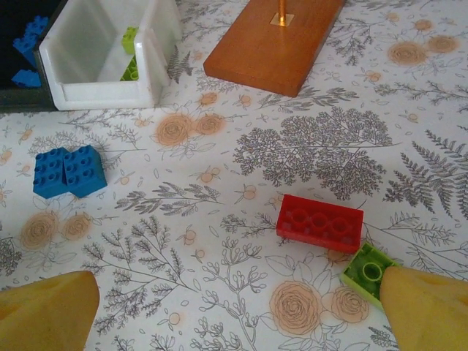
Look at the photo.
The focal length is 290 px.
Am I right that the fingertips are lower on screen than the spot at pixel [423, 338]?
No.
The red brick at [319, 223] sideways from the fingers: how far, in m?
It's 0.067 metres right.
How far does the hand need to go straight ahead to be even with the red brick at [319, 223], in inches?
The red brick at [319, 223]: 4.8 inches.
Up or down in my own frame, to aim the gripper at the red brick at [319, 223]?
Go down.
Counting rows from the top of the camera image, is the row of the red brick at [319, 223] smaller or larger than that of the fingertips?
The row number is smaller for the red brick at [319, 223].
